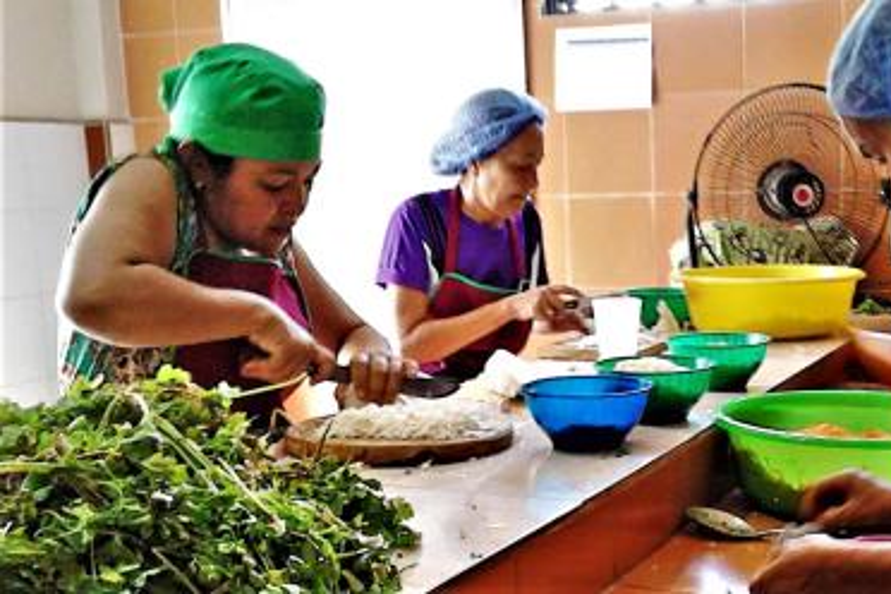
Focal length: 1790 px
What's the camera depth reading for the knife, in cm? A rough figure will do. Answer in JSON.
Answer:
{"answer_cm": 314}
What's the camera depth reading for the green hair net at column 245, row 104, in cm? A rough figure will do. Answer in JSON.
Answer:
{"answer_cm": 295}
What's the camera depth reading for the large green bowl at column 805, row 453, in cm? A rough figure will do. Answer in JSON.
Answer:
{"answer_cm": 279}
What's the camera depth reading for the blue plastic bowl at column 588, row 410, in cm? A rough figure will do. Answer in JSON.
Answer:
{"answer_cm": 279}
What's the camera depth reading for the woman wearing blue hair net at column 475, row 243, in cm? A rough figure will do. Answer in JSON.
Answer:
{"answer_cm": 410}
